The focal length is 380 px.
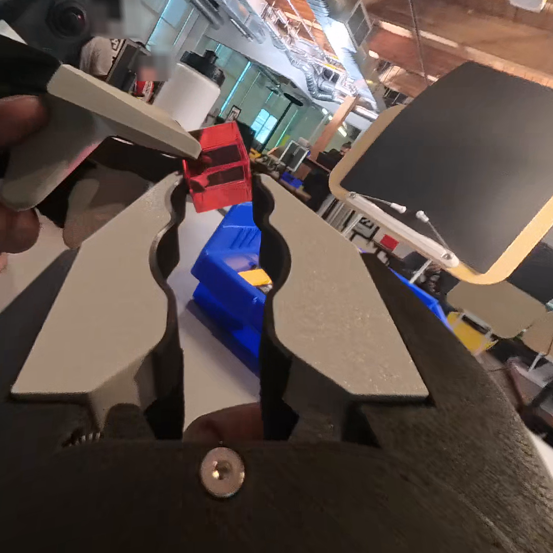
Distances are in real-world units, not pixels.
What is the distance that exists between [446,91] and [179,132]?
0.802 meters

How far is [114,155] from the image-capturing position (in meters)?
0.172

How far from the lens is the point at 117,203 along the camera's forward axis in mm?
170

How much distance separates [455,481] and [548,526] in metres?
0.011

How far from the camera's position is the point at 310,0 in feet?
12.692

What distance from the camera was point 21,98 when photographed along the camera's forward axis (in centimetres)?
12.3

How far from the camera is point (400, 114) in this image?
2.458 feet

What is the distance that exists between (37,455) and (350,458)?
0.146 feet

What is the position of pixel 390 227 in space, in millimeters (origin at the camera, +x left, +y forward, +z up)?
(-195, 703, 98)

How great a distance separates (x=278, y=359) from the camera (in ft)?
0.250

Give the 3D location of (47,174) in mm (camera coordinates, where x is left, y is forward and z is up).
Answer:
(87, 128, 39)

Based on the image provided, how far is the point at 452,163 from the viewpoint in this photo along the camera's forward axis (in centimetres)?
70.4

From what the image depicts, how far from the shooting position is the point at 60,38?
0.194 meters

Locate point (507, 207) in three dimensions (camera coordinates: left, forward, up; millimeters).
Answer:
(-364, 662, 122)

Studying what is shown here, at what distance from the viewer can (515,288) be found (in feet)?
6.147
